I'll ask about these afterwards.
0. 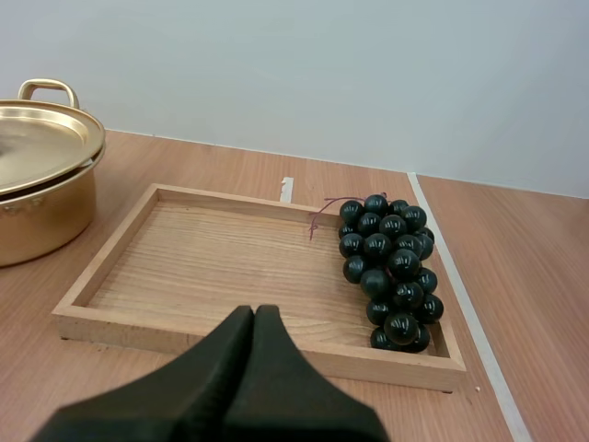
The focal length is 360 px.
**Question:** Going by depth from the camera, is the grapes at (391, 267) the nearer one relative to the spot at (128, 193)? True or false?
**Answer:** true

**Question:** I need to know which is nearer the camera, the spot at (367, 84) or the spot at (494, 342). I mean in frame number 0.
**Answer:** spot at (494, 342)

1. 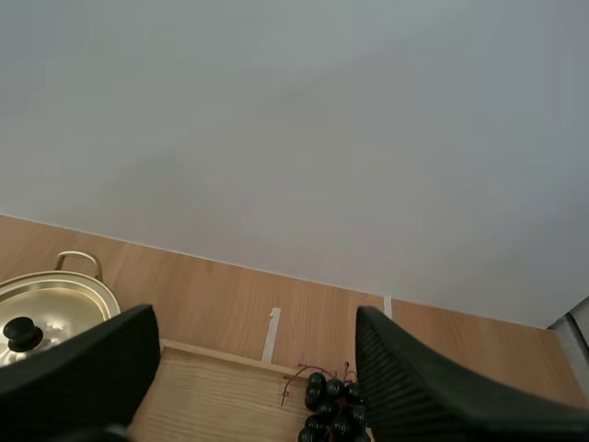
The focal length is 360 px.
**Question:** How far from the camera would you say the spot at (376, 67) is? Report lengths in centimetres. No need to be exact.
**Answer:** 32

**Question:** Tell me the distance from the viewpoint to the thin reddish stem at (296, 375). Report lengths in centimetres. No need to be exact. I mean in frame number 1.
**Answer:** 41

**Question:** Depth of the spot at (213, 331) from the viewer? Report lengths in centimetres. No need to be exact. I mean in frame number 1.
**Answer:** 47

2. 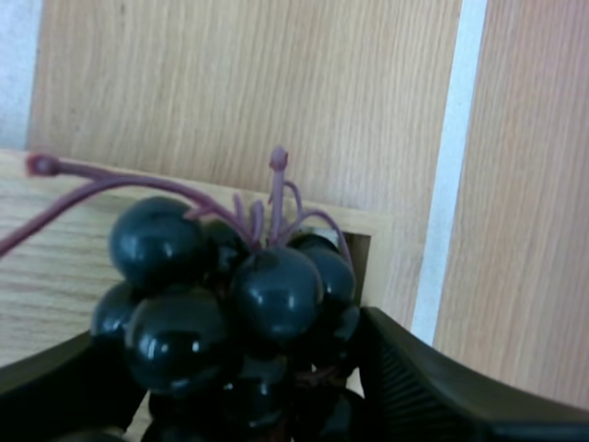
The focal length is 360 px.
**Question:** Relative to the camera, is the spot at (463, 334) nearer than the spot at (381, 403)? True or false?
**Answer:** false

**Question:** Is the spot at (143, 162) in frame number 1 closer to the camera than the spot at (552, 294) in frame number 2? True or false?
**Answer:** false

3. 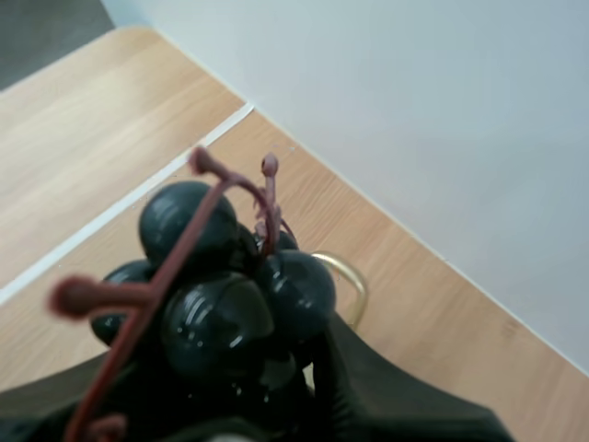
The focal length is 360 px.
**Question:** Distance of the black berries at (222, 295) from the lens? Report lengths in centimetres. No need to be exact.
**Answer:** 8

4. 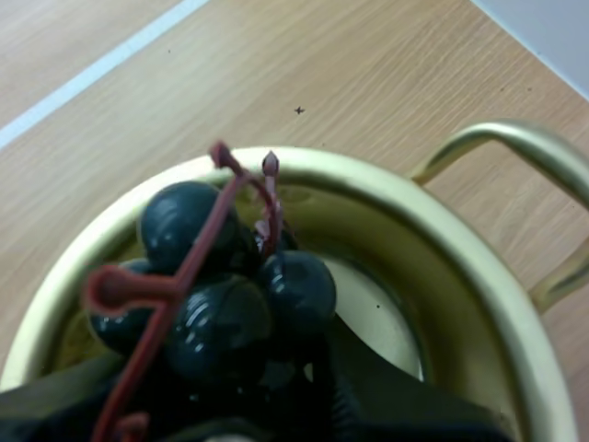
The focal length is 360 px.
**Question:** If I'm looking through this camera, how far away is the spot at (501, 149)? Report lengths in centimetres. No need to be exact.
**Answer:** 18

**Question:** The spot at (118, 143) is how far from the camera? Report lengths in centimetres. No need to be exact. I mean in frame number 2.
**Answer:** 12

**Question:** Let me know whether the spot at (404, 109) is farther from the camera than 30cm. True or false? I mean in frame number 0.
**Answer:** true

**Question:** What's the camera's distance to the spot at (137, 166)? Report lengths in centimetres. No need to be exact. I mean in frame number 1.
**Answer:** 44

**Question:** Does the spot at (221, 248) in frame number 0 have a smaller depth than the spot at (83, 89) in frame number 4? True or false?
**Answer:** false

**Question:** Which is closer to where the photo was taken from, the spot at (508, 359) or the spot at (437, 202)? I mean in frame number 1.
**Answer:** spot at (437, 202)

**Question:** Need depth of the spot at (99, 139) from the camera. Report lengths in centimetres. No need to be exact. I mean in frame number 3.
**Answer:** 39

